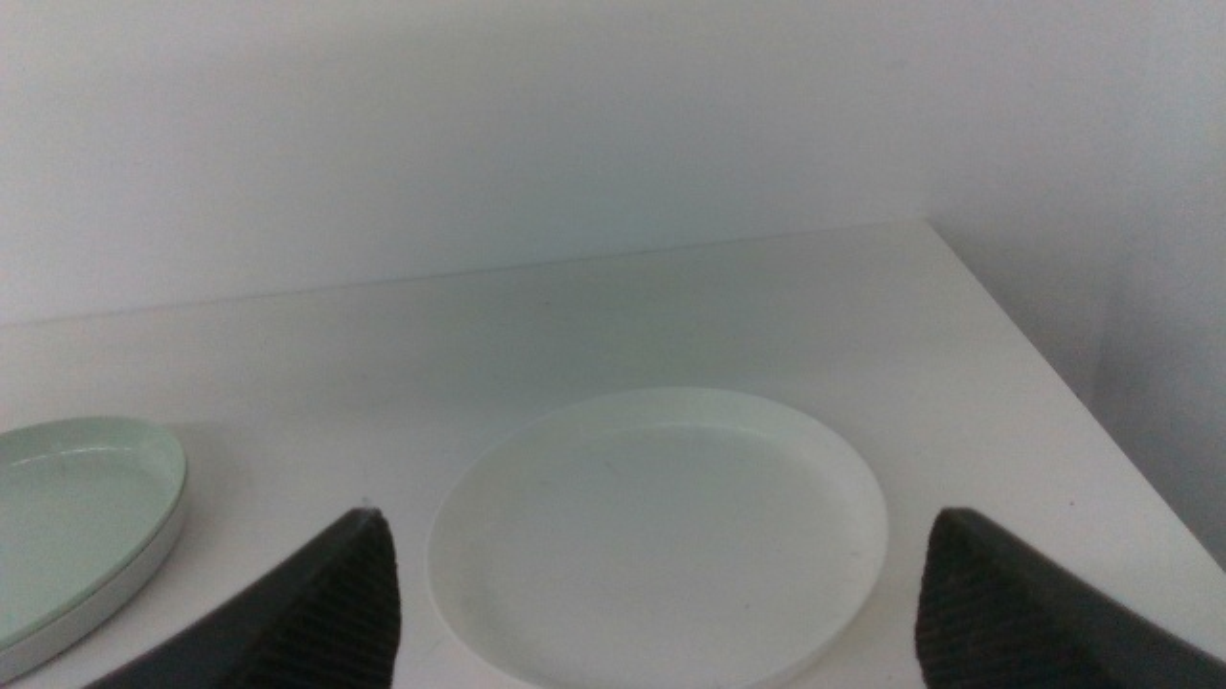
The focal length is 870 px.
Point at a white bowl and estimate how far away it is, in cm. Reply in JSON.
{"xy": [663, 527], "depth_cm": 37.1}
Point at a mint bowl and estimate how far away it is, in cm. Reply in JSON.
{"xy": [79, 519], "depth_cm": 42.8}
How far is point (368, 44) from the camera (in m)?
0.574
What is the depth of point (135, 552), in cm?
37.3
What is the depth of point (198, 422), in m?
0.505
